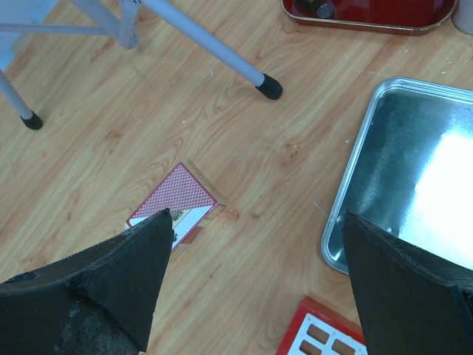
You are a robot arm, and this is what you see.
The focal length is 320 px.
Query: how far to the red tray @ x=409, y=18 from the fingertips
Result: about 0.278 meters
